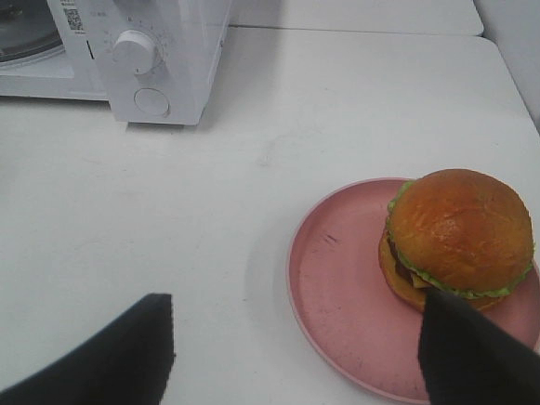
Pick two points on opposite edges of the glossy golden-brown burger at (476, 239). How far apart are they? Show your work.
Physical span ≈ 11.6 cm
Endpoints: (380, 241), (532, 239)
Span in pixels = √((532 - 380)² + (241 - 239)²) = 152 px
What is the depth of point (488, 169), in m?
0.508
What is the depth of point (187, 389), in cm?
34.8
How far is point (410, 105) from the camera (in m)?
0.579
